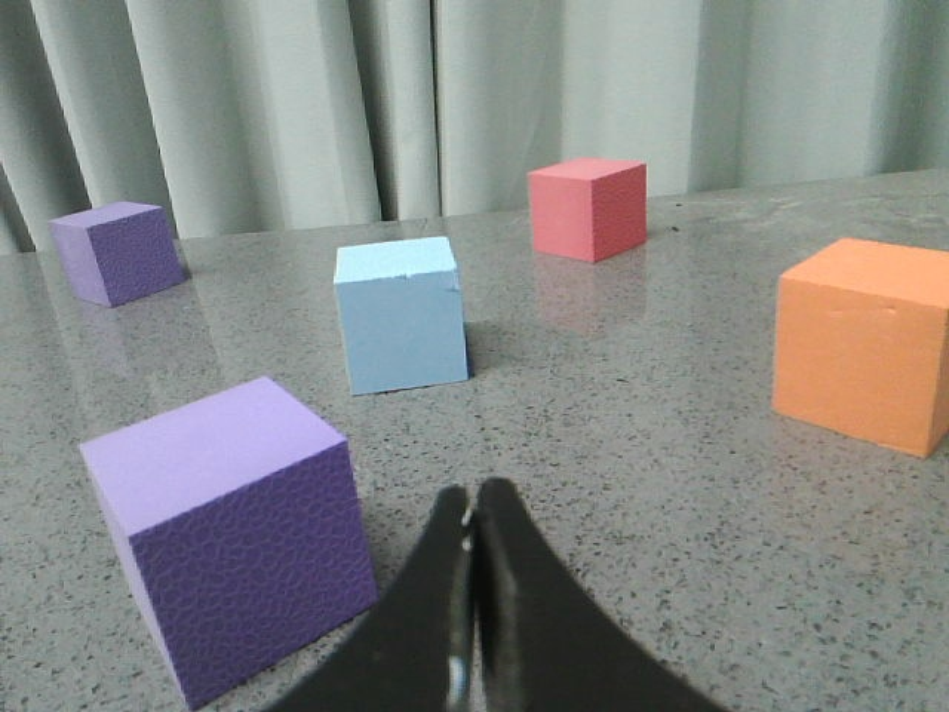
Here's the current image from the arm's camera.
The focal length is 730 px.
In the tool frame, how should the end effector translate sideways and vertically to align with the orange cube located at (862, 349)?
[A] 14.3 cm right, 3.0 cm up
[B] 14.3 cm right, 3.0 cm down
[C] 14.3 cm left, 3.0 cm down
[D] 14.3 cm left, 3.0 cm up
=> B
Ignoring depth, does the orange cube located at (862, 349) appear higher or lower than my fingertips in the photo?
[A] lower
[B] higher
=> B
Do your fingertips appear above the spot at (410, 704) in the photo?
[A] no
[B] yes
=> B
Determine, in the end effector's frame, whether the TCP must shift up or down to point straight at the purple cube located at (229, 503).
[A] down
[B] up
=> A
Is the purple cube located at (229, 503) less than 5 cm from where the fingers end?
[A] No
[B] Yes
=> A
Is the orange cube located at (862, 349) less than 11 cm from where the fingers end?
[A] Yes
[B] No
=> B
